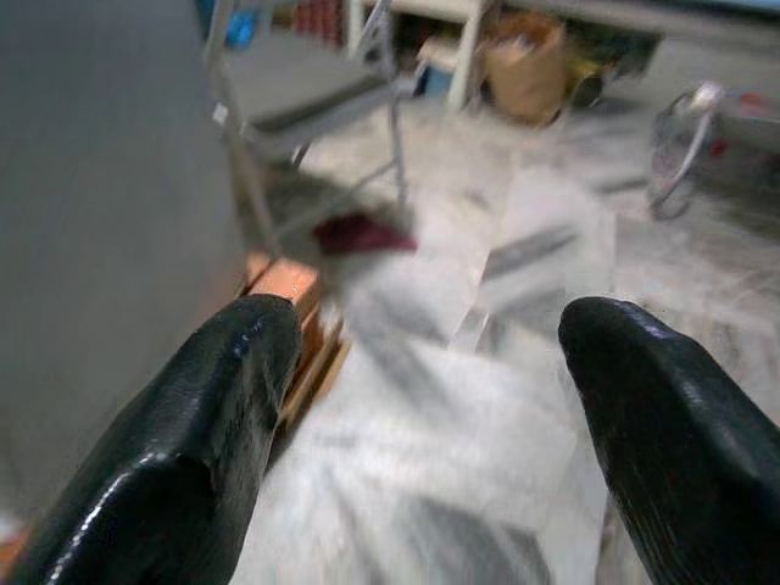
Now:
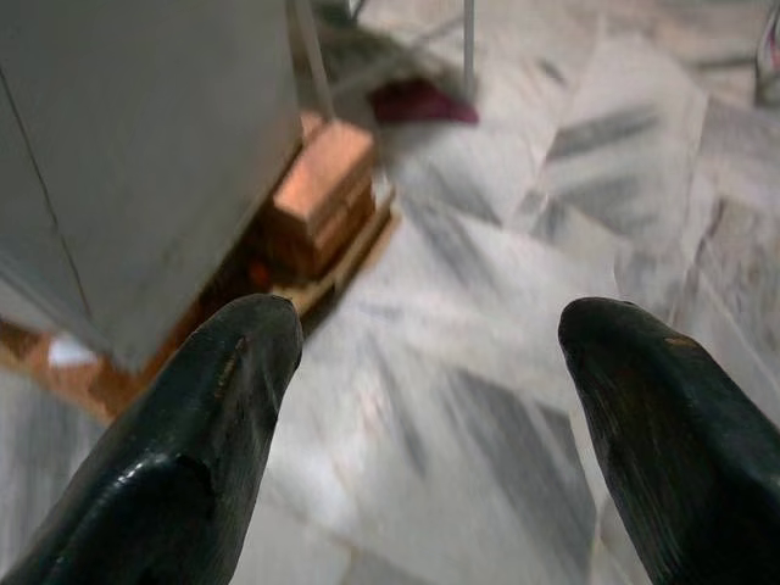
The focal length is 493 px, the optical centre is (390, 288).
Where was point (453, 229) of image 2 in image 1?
[402, 352]
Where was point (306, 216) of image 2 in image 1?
hidden
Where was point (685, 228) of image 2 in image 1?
hidden
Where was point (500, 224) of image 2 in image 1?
[446, 343]
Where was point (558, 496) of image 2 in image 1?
out of view
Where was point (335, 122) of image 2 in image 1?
[282, 260]
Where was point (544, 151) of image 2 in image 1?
[479, 271]
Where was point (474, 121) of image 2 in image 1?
[413, 248]
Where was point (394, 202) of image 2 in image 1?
[342, 331]
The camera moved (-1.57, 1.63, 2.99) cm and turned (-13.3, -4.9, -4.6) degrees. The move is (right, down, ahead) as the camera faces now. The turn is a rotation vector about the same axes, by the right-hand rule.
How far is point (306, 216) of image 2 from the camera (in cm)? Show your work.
Match in image 1: hidden, so can't triangulate
Estimated depth ≈ 73.3 cm
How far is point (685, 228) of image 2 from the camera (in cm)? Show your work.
Match in image 1: hidden, so can't triangulate
Estimated depth ≈ 97.4 cm
